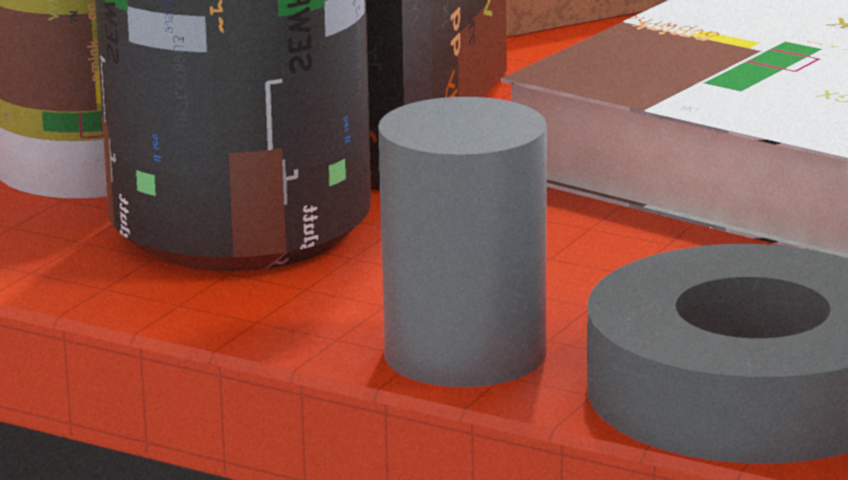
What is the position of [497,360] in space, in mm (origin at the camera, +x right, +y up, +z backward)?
(15, -25, -610)

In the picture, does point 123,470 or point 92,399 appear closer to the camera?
point 92,399

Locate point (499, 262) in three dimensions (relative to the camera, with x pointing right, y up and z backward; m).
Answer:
(0.016, -0.005, -0.602)

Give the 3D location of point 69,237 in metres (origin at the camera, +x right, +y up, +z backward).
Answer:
(-0.085, 0.001, -0.692)

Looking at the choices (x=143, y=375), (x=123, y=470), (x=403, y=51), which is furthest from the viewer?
(x=123, y=470)

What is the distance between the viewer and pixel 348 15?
2.163 feet

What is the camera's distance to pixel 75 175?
2.342ft

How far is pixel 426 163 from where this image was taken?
1.948 feet

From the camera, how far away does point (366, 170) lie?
2.239 ft

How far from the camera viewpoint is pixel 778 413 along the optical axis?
1.875 ft

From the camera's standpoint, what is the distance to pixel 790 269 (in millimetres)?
618

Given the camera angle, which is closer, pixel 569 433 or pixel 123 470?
pixel 569 433

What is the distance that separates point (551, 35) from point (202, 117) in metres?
0.199

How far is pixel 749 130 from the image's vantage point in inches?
26.71

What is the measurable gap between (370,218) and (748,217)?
91 mm

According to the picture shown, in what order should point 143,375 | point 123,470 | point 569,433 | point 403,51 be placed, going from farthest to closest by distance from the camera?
point 123,470 → point 403,51 → point 143,375 → point 569,433

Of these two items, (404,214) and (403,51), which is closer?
(404,214)

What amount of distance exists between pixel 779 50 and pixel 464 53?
8.2 cm

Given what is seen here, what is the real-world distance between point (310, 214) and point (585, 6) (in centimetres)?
19.4

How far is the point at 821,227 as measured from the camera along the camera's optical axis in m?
0.674

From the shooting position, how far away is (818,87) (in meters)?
0.706

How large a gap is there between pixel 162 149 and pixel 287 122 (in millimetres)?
29

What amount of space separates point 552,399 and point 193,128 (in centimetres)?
10.9
